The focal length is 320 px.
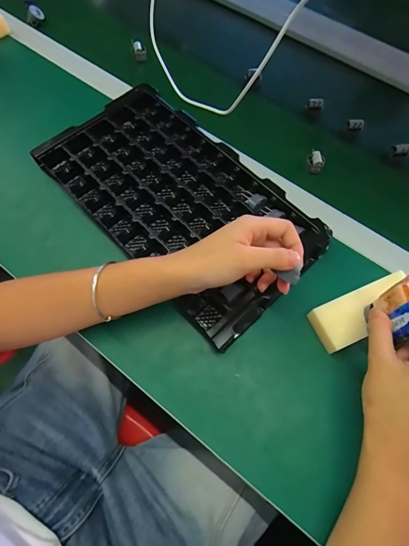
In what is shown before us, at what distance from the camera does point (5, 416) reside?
1.464 feet

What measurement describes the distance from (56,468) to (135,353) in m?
0.206

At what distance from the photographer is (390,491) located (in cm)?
25.9

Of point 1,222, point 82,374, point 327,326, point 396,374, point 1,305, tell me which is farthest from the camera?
point 82,374

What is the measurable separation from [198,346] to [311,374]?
0.128 metres

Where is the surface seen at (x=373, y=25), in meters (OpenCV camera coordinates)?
(0.443, -0.649, 0.833)

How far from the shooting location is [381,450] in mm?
268

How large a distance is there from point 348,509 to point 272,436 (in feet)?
0.276

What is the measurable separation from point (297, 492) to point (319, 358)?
0.430 ft

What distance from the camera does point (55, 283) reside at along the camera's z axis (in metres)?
0.315

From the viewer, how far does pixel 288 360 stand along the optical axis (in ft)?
1.176

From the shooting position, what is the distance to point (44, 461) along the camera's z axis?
0.407 m

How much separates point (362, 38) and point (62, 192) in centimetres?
63.7

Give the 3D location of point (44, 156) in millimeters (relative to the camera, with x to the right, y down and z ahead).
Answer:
(-217, -159, 431)

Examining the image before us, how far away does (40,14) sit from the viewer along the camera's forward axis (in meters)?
0.594

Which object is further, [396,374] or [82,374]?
[82,374]

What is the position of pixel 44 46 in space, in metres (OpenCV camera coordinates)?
(-0.309, -0.437, 0.613)

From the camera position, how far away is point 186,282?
300 millimetres

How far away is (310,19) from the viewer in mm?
615

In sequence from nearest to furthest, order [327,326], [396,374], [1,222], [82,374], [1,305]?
[396,374] → [1,305] → [327,326] → [1,222] → [82,374]

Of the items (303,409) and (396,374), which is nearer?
(396,374)

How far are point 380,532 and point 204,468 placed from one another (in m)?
0.252

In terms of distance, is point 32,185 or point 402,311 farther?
point 32,185
